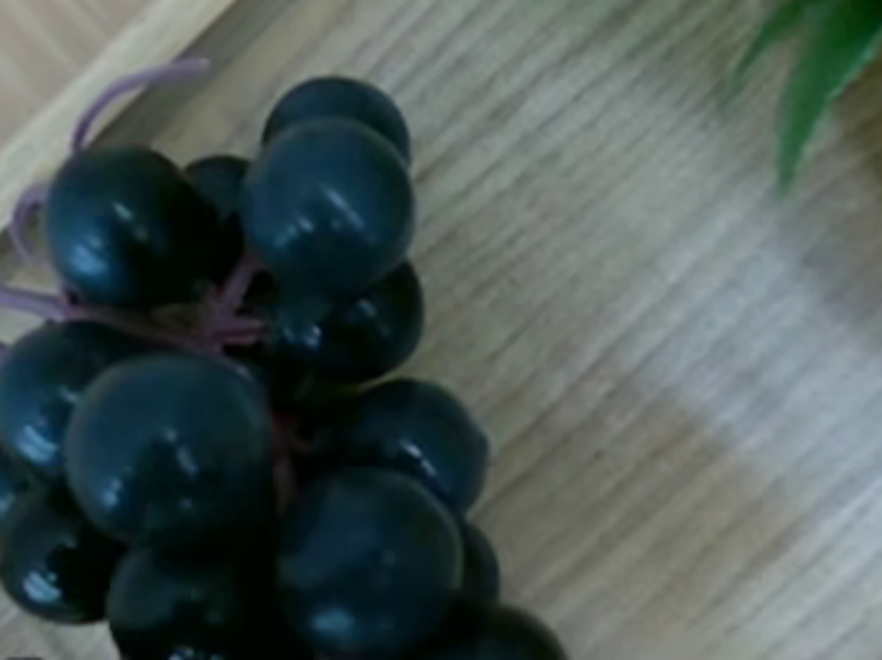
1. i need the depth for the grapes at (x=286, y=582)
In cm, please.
Roughly 10.4cm from the viewpoint.
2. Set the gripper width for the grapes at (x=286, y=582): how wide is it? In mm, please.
21mm
